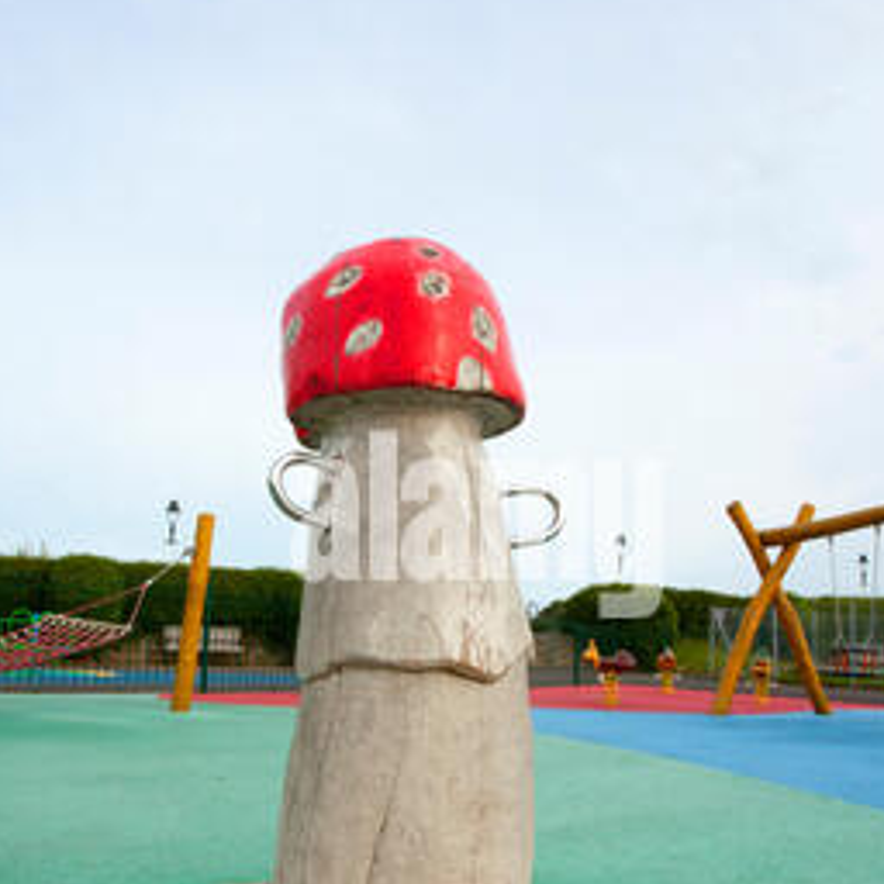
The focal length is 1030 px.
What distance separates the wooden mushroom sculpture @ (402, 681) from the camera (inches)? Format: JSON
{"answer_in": 56.3}
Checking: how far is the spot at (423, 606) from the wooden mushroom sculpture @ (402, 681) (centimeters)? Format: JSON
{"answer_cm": 11.0}
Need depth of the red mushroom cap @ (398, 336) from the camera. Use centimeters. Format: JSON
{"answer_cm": 146.4}
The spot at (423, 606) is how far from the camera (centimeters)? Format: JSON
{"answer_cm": 144.7}
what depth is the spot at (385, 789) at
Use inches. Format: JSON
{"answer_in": 55.1}
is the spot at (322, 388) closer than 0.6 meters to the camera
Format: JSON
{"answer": false}
